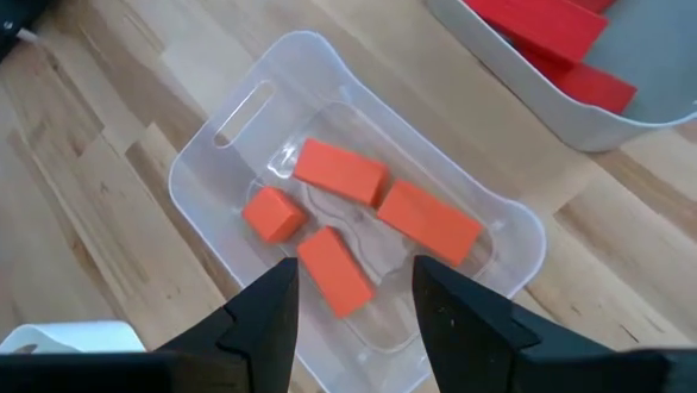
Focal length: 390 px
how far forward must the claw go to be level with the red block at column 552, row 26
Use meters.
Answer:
0.164 m ahead.
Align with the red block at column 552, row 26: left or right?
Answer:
It's right for the red block at column 552, row 26.
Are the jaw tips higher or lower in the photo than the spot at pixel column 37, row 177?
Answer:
In the photo, the jaw tips appear lower than the spot at pixel column 37, row 177.
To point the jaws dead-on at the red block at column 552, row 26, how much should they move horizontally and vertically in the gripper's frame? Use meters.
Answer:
The gripper should go 0.130 m to the right and 0.076 m up.
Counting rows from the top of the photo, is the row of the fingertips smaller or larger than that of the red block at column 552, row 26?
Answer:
The row number is larger for the fingertips.
